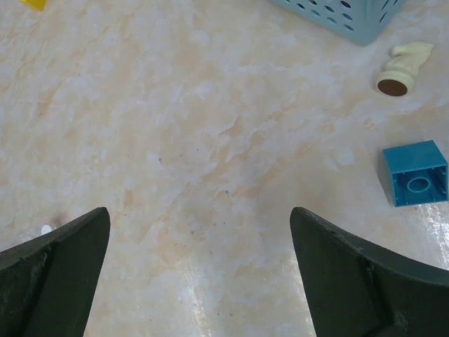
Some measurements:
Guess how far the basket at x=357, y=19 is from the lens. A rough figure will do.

21 cm

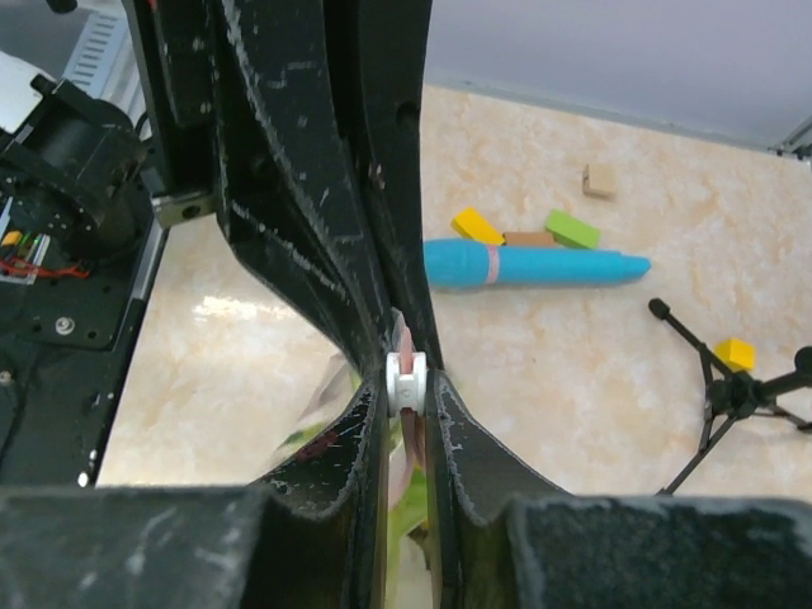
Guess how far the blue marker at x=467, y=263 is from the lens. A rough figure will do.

48 cm

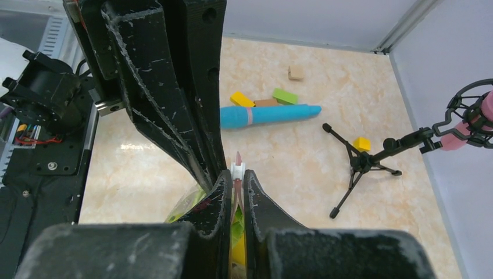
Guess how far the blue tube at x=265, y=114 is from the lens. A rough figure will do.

51 cm

